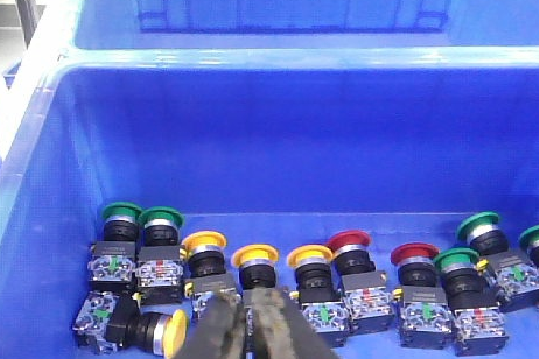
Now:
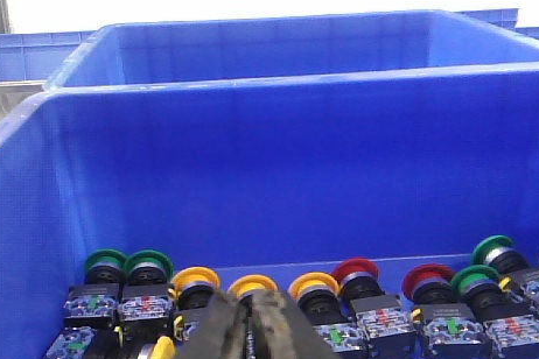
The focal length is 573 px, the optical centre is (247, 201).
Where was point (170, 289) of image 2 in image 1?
[182, 250]
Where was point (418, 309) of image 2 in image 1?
[400, 289]
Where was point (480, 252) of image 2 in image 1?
[466, 228]
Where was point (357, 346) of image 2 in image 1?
[342, 326]
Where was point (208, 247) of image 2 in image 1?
[216, 198]
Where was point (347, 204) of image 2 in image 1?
[351, 170]
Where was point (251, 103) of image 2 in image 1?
[267, 83]
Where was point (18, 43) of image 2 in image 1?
out of view
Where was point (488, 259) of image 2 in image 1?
[472, 235]
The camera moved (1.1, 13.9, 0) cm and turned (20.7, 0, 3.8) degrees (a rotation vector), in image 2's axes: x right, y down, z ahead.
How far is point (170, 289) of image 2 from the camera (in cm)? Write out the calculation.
Match in image 1: (182, 250)
Lens distortion: small
Corrected for the turn = (182, 250) rotated by (-20.7, 0, -3.8) degrees = (186, 480)
Shift in y = 480 - 289 = 191 px
Pixels from centre = 480 - 201 = 279 px
Depth = (focal length * move down - pixels from centre * move ahead) / shift = (573 * 13.9 - 279 * 0) / 191 = (7964.7 - 0) / 191 = 7964.7 / 191 = 41.7 cm
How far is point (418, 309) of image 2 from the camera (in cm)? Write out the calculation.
Match in image 1: (400, 289)
Lens distortion: small
Corrected for the turn = (400, 289) rotated by (-20.7, 0, -3.8) degrees = (434, 511)
Shift in y = 511 - 309 = 202 px
Pixels from centre = 511 - 201 = 310 px
Depth = (focal length * move down - pixels from centre * move ahead) / shift = (573 * 13.9 - 310 * 0) / 202 = (7964.7 - 0) / 202 = 7964.7 / 202 = 39.4 cm
